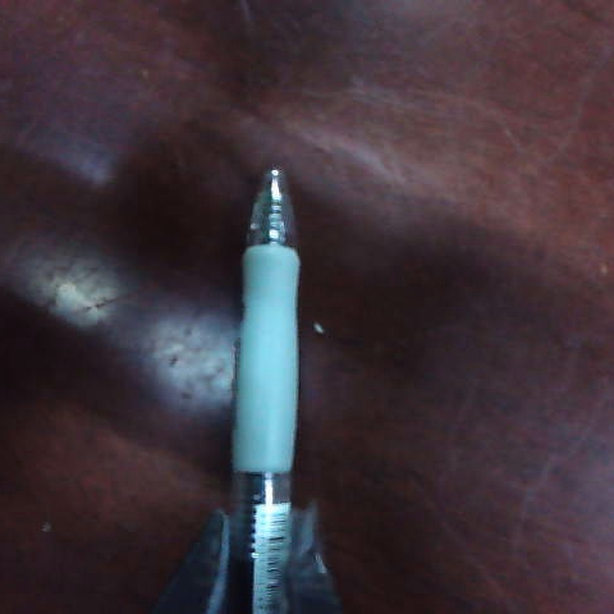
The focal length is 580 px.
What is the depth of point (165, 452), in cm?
10.6
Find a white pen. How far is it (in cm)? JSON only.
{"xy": [269, 344], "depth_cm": 10.1}
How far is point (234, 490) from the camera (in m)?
0.10
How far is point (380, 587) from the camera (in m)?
0.10
